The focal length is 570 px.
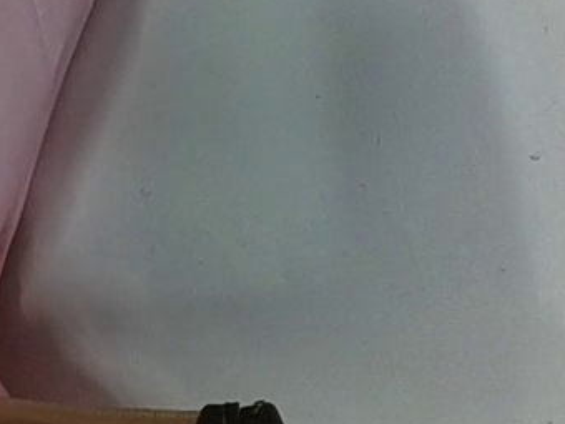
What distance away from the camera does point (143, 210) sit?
181 mm

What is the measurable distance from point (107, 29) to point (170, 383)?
0.407 ft

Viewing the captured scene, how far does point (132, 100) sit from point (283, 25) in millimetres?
57

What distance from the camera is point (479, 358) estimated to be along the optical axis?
0.479ft

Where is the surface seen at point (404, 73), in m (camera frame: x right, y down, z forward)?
(0.035, -0.038, 0.157)

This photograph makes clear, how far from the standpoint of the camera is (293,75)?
0.167 m

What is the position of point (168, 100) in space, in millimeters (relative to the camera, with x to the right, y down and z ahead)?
(-37, -36, 181)

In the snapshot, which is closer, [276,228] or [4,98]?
[4,98]

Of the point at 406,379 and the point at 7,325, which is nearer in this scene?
the point at 406,379

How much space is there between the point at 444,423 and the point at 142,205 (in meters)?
0.114

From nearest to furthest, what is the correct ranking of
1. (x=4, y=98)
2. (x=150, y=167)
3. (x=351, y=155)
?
(x=4, y=98) → (x=351, y=155) → (x=150, y=167)

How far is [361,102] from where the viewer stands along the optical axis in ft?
0.527

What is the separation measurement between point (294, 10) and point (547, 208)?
0.094 meters

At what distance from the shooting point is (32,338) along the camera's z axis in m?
0.193

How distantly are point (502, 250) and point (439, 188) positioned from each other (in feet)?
0.079

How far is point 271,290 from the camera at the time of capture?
0.166 metres

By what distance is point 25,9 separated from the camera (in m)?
0.135

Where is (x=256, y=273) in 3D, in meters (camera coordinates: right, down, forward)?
(-0.007, 0.018, 0.167)

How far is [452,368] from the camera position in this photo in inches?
5.83

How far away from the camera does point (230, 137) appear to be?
173 mm

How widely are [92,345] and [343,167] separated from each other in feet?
0.337

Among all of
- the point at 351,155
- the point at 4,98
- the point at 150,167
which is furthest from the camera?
the point at 150,167

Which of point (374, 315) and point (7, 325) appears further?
point (7, 325)
